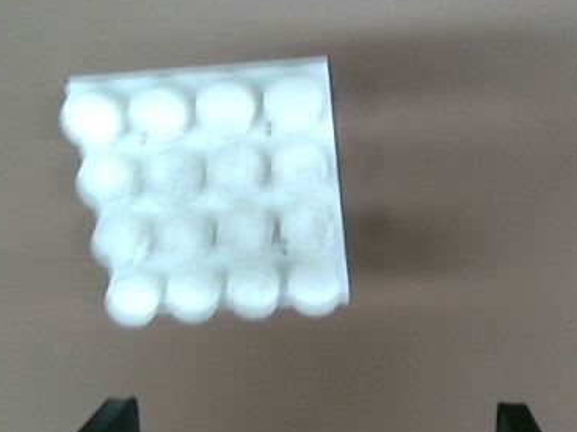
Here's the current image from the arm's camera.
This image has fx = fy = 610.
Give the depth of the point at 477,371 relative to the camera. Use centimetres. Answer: about 34.1 cm
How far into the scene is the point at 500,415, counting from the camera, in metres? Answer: about 0.137 m
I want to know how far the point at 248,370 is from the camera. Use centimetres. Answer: about 35.9 cm
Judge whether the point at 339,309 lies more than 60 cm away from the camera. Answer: nope
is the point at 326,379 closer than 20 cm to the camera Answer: nope
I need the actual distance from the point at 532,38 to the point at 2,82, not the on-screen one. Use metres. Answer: about 0.262 m
